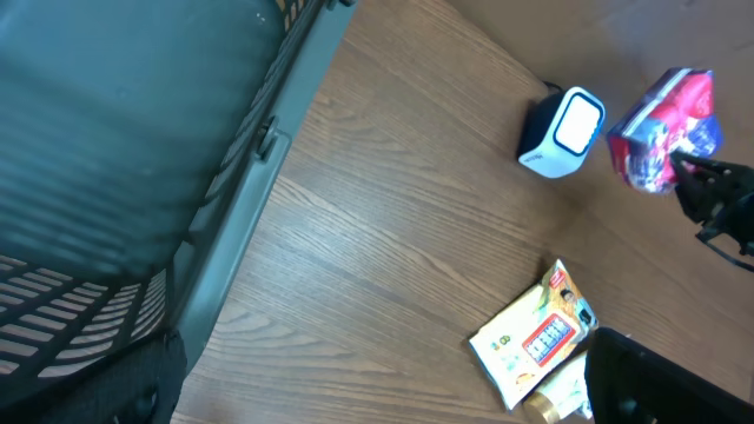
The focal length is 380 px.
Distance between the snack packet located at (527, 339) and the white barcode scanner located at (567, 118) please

33.8 centimetres

